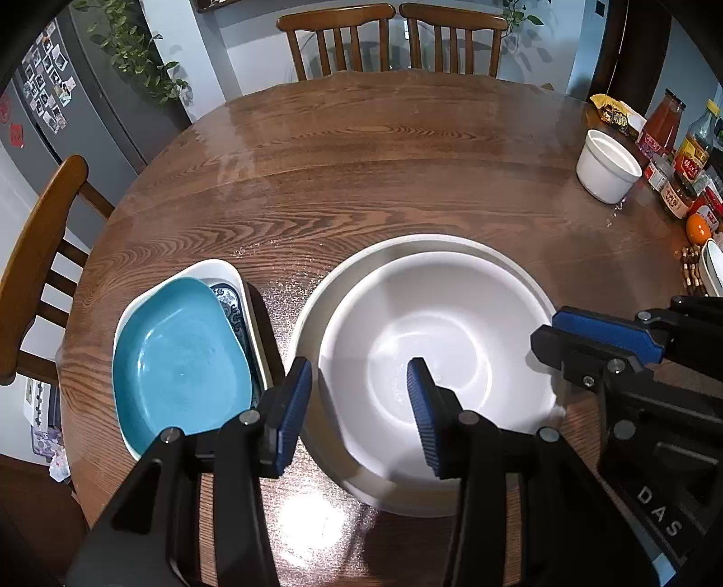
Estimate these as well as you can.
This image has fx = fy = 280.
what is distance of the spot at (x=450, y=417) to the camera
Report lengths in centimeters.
8
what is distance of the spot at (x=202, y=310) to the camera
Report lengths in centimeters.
18
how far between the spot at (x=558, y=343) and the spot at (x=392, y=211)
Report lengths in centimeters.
18
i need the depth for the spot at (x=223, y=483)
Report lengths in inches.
2
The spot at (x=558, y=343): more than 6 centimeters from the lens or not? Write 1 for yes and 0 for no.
1
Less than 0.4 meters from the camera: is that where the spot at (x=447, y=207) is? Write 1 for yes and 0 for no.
1
